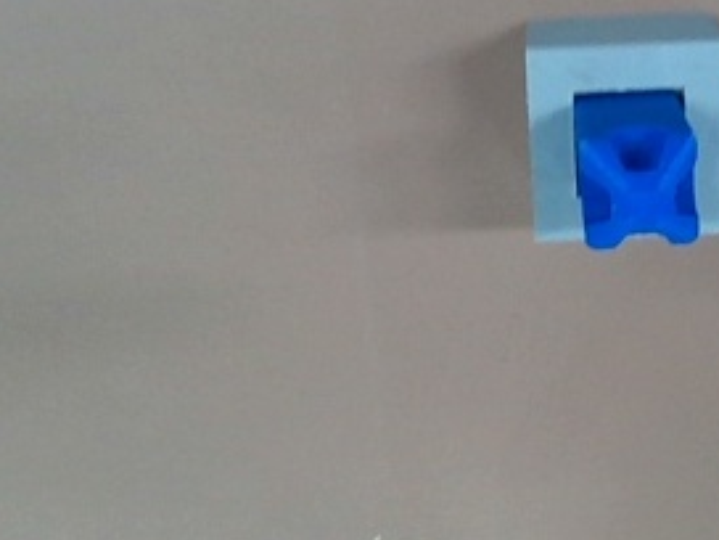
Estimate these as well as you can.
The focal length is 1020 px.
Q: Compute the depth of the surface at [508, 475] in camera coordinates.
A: 0.613 meters.
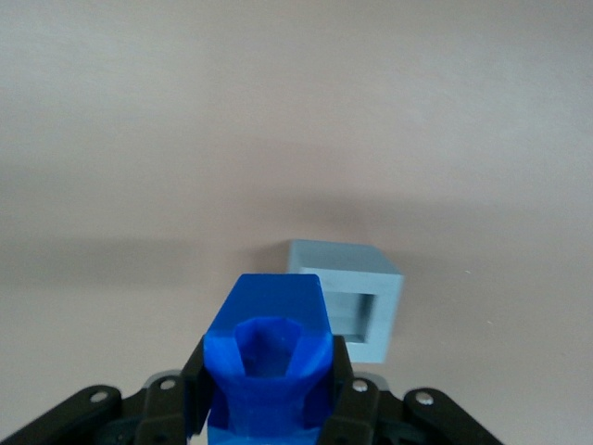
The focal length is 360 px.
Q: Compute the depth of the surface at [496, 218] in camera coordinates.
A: 0.402 meters.
